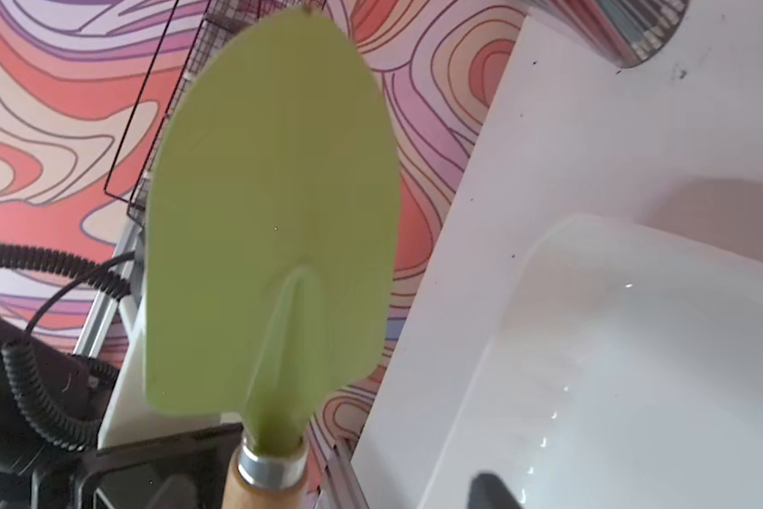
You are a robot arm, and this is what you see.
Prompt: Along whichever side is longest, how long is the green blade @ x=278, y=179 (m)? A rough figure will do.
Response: about 0.10 m

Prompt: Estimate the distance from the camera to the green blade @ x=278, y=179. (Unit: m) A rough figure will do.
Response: about 0.14 m

